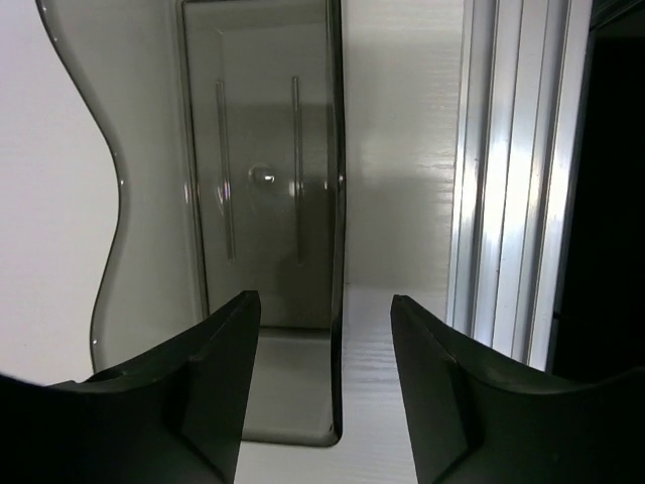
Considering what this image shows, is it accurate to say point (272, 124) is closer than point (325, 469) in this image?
Yes

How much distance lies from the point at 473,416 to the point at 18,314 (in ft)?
0.74

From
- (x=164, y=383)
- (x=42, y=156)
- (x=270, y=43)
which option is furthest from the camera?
(x=42, y=156)

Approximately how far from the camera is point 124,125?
0.553 ft

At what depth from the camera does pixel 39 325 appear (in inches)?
7.80

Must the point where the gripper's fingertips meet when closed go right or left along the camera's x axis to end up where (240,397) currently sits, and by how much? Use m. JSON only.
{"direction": "left", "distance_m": 0.024}

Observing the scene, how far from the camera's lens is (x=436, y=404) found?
0.09 m

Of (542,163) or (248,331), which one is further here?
(542,163)

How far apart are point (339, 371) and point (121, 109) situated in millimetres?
149

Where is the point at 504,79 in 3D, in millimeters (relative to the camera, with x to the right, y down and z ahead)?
(66, -63, 149)

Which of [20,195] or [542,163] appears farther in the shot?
[20,195]

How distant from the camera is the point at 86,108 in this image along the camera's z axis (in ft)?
0.55

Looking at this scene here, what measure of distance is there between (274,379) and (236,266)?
0.06 metres

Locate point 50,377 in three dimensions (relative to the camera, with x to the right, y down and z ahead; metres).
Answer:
(-0.146, 0.068, 0.205)

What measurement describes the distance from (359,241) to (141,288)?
0.345ft

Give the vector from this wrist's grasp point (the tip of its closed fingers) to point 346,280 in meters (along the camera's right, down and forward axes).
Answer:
(0.010, -0.007, 0.022)

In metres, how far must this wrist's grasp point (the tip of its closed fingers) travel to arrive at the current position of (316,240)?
0.03

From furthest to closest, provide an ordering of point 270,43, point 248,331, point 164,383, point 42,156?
point 42,156 → point 270,43 → point 248,331 → point 164,383

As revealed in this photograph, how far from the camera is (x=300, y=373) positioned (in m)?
0.18

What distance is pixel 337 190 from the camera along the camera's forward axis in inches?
6.34

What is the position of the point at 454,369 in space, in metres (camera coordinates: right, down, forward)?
(0.025, 0.024, 0.079)

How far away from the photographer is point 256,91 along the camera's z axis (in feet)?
0.52

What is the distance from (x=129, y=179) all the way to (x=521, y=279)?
174 millimetres

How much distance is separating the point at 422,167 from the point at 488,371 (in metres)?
0.10

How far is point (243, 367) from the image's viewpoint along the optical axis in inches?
4.83

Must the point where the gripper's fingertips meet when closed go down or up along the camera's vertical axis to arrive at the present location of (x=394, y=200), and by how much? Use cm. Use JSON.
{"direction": "up", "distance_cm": 4.1}

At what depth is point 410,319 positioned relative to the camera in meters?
0.12
